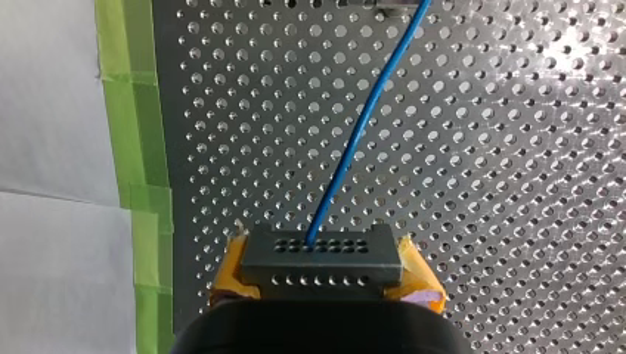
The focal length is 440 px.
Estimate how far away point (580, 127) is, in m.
0.35
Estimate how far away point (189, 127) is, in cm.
39.0
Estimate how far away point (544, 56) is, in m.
0.34
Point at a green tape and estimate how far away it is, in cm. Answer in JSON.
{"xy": [135, 111], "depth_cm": 39.1}
